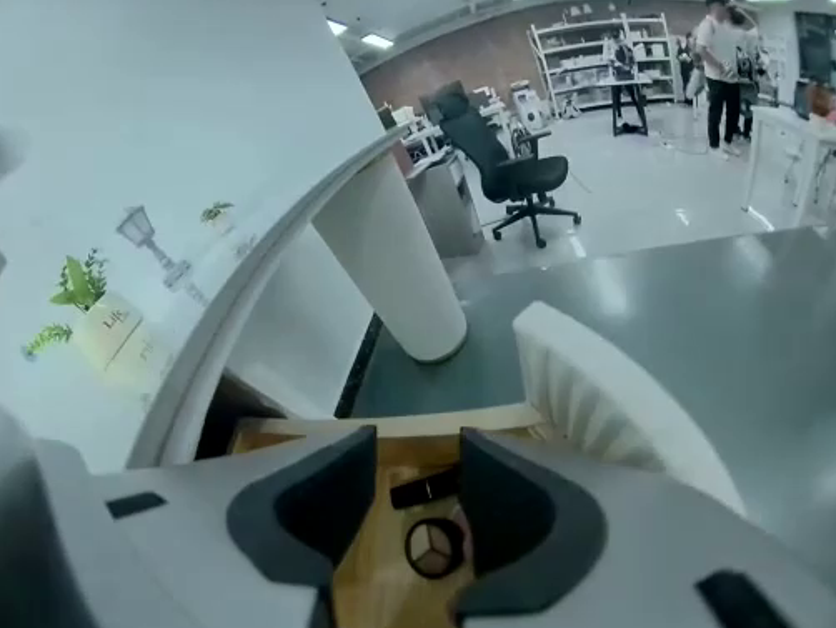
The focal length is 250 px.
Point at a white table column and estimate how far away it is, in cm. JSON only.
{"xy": [403, 270], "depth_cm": 68.6}
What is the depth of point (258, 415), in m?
0.21
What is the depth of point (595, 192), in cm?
182.0
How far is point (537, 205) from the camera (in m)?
1.73
